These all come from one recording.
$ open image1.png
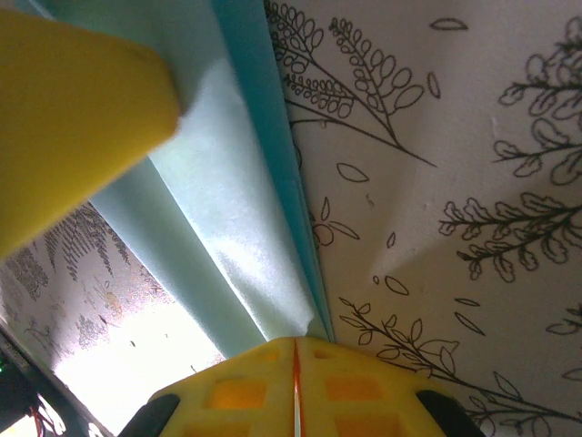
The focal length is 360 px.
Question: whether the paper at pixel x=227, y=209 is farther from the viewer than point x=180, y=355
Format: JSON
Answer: {"result": false}

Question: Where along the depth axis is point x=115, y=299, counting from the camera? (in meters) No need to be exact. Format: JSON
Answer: {"result_m": 0.15}

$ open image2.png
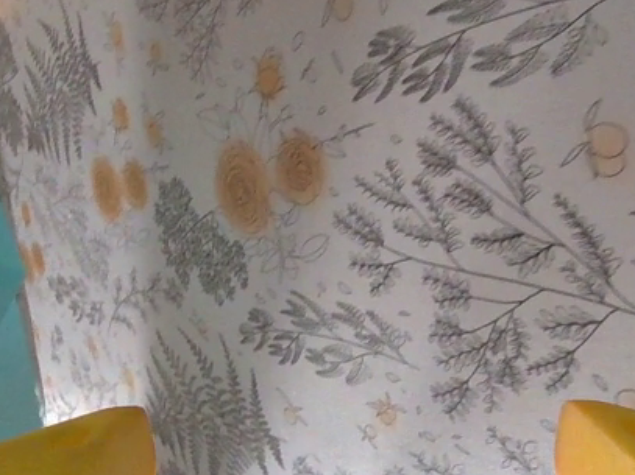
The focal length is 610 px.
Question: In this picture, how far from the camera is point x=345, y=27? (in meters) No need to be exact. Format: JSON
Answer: {"result_m": 0.20}

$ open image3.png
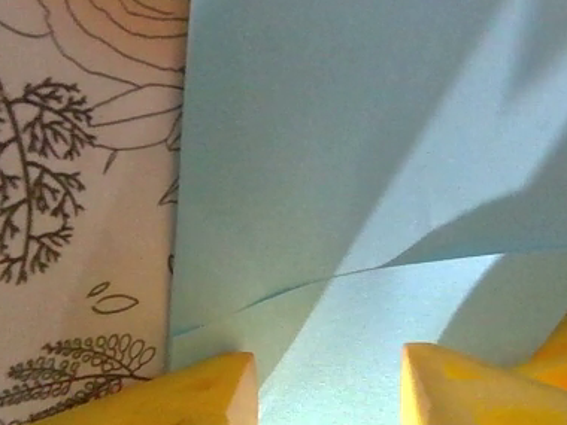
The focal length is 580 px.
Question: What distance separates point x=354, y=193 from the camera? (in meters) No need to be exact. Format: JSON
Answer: {"result_m": 0.10}

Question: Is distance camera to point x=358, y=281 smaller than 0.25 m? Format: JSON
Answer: {"result": true}

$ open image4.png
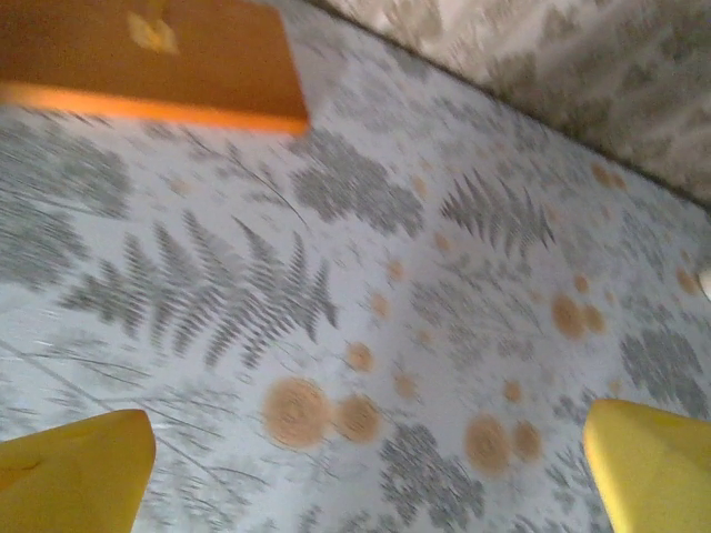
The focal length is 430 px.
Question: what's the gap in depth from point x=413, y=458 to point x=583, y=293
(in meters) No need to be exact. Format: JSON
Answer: {"result_m": 0.17}

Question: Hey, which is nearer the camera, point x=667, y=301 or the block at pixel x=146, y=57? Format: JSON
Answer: {"result": "block at pixel x=146, y=57"}

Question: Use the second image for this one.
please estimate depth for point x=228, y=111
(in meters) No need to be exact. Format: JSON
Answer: {"result_m": 0.26}

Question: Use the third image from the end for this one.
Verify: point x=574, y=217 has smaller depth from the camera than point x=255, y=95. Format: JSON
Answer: {"result": true}

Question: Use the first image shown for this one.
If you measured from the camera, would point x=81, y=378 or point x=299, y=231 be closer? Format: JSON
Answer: {"result": "point x=299, y=231"}

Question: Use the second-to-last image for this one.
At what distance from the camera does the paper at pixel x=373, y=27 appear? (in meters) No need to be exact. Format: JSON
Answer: {"result_m": 0.09}

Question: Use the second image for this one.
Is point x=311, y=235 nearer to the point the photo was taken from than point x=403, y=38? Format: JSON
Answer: {"result": false}

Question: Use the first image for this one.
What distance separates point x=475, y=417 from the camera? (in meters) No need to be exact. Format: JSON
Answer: {"result_m": 0.07}

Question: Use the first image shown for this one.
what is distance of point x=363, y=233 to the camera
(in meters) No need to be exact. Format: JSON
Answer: {"result_m": 0.07}

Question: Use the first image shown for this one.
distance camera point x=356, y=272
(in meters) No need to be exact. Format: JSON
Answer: {"result_m": 0.07}

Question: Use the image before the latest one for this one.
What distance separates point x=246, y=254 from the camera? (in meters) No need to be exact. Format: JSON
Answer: {"result_m": 0.09}

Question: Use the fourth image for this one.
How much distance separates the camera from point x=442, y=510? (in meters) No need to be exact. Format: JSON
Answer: {"result_m": 0.27}

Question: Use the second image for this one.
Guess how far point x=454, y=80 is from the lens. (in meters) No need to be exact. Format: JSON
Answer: {"result_m": 0.17}

